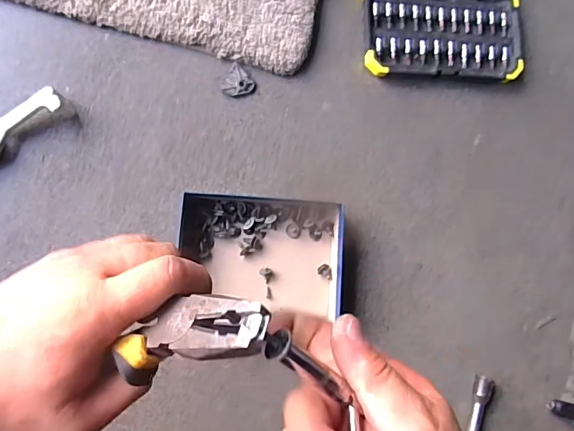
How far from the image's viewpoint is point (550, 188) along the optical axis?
2.466ft

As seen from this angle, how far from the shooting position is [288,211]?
0.659 m

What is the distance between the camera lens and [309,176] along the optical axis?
0.676 metres

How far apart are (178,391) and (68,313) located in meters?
0.435

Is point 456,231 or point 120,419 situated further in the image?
point 456,231

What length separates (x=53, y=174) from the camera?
61.1 centimetres

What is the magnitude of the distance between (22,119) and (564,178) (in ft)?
2.699

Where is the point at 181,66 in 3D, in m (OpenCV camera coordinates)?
(-0.154, -0.218, 0.660)

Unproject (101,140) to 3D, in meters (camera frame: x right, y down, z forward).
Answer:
(-0.258, -0.105, 0.625)

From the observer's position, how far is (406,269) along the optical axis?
68.5 centimetres

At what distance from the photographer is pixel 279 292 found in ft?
2.114

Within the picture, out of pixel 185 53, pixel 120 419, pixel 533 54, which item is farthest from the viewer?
pixel 533 54

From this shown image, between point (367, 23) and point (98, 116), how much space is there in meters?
0.429

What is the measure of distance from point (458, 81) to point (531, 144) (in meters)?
0.157

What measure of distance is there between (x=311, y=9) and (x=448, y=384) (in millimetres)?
595

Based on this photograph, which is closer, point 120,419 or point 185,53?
point 120,419

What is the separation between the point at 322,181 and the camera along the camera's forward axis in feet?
2.226

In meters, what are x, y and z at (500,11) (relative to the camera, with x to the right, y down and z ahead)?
(0.355, -0.340, 0.765)

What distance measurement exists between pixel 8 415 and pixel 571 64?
92.2 cm

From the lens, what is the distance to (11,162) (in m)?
0.602

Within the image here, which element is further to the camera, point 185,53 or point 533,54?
point 533,54

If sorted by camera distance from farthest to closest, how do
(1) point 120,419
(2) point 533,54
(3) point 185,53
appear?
(2) point 533,54
(3) point 185,53
(1) point 120,419

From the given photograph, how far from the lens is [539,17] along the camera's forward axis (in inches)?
31.59
